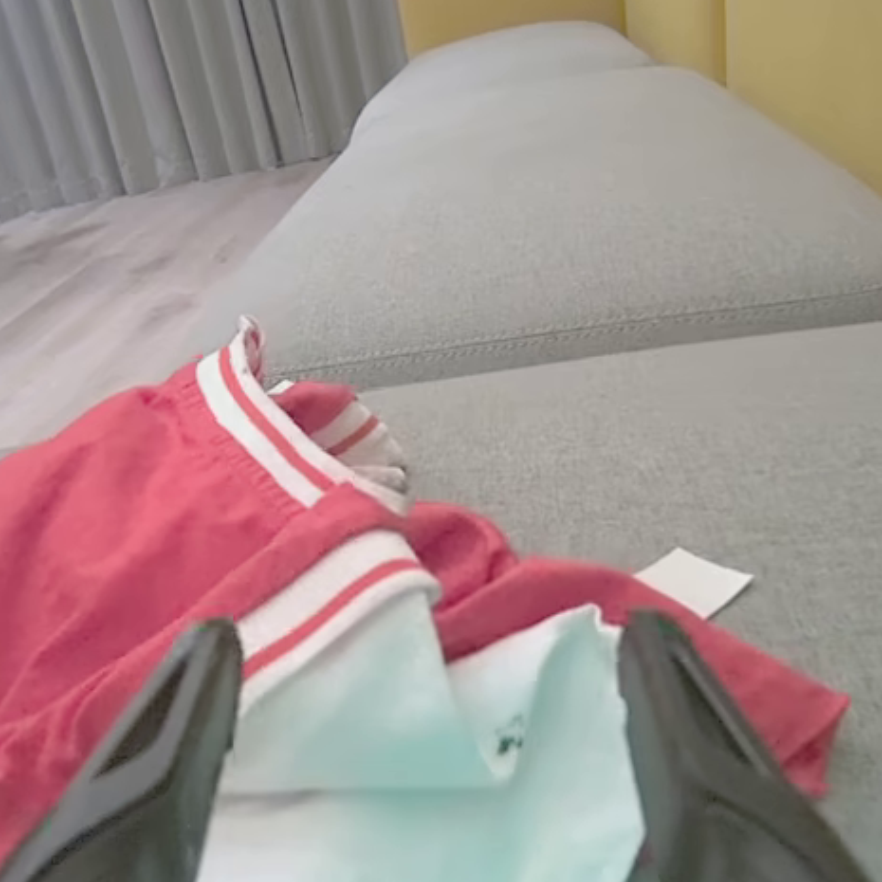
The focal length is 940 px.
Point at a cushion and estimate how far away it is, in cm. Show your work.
Position in the image: (571, 217)
Endpoints: (249, 260), (852, 179)
Apparent size = √((852 − 249)² + (260 − 179)²) = 608 px
Physical size ≈ 47.3 cm
Depth = focal length × physical size / apparent size = 940 × 47.3 / 608 = 73.1 cm
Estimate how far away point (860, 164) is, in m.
0.80
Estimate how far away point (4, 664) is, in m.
0.21
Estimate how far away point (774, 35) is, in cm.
108.3
